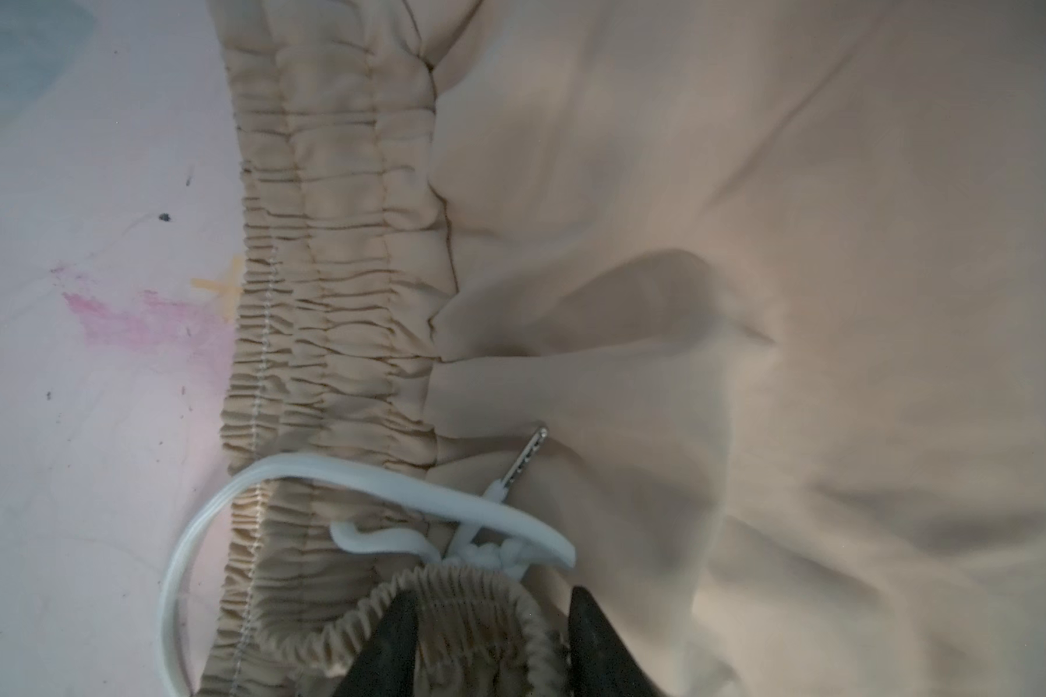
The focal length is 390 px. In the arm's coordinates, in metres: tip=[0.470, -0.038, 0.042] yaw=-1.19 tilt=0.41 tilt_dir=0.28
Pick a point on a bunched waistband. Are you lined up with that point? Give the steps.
Bunched waistband: at (332, 311)
Spot straight below the gripper: (485, 605)
Offset right in the picture ~ -0.042 m
Offset up in the picture ~ 0.067 m
Picture right, in the arm's axes = (cos(yaw), sin(yaw)) = (cos(-1.19), sin(-1.19)) = (0.372, -0.928)
Picture up, in the arm's axes = (-sin(yaw), cos(yaw)) = (0.928, 0.372)
Move = offset right * picture right + offset up * picture up = -0.042 * (0.372, -0.928) + 0.067 * (0.928, 0.372) = (0.047, 0.064) m
New position = tip + move = (0.470, -0.038) + (0.047, 0.064) = (0.517, 0.026) m
Length of the move = sqrt(0.047**2 + 0.064**2) = 0.079 m
Lined up (within 0.02 m)? 0.079 >= 0.02, so no
